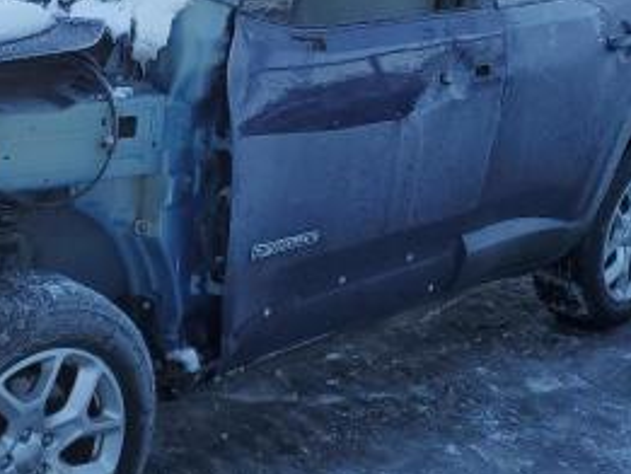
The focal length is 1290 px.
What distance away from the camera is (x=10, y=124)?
2.83 m

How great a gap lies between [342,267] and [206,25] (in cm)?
90

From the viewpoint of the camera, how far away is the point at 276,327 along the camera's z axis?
3.58 meters

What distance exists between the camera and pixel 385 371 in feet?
15.3

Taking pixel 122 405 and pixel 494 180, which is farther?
pixel 494 180

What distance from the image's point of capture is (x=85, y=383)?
9.84 ft

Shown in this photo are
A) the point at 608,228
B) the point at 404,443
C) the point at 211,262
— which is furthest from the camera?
the point at 608,228

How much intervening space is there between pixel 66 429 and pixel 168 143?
2.41ft

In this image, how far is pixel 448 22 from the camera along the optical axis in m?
3.88

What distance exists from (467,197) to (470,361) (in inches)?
38.3

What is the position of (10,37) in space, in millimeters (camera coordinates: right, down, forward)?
(-675, -444, 2795)

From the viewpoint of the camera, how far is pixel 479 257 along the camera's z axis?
4.27m

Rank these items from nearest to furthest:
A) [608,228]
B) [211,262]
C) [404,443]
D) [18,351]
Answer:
[18,351], [211,262], [404,443], [608,228]

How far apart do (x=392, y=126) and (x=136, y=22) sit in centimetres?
89

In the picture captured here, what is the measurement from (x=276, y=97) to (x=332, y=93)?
0.71ft

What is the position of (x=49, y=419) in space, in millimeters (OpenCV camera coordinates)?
(-617, 427, 2967)

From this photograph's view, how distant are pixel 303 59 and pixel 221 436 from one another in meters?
1.28

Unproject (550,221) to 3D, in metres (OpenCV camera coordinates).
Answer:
(0.80, -0.06, 4.62)

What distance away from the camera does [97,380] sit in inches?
119

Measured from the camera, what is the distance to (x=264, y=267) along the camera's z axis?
3423 millimetres

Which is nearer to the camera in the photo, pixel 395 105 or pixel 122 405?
pixel 122 405

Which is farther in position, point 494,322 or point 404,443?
point 494,322

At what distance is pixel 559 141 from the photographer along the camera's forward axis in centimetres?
448
